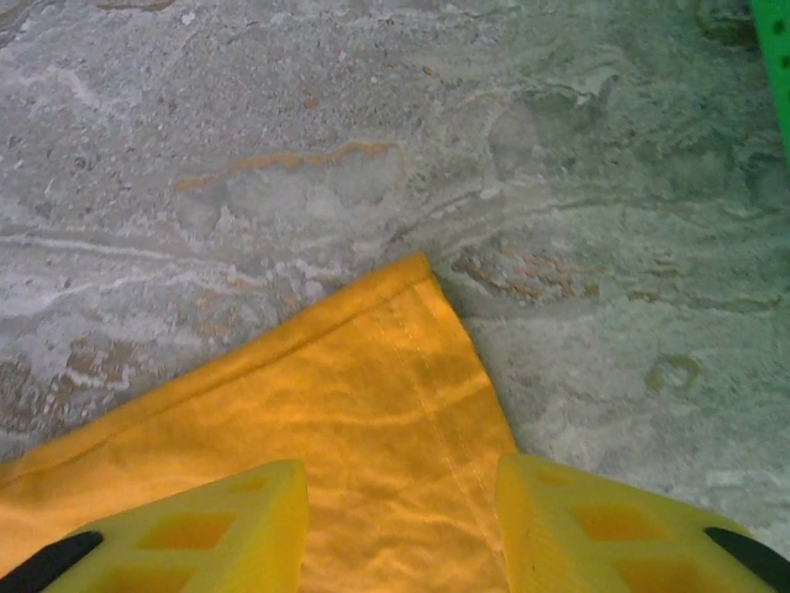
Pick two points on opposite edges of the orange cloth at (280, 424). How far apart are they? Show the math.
True span ≈ 13.1 cm
Endpoints: (91, 424), (505, 424)
Apparent span = 505 - 91 = 414 px
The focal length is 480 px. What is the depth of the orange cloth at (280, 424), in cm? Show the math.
Distance = focal length × true span / apparent span = 480 × 13.1 / 414 = 15.2 cm
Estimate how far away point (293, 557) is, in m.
0.09
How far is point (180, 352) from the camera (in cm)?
15.2
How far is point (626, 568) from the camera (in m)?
0.06
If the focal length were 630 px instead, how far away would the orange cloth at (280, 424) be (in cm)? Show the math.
Distance = focal length × true span / apparent span = 630 × 13.1 / 414 = 19.9 cm
